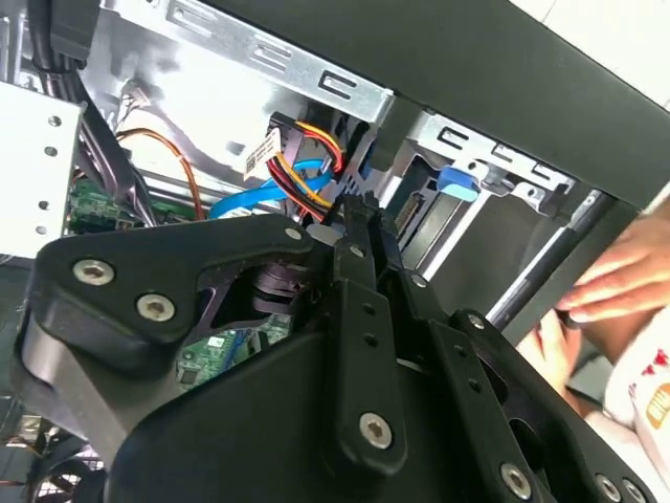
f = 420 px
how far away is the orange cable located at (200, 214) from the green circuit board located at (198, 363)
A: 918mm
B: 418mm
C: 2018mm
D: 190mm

D

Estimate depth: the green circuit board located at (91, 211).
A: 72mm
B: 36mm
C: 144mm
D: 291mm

D

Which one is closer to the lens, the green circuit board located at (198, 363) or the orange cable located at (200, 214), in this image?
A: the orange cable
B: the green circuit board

A

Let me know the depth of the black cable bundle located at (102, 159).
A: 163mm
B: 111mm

A

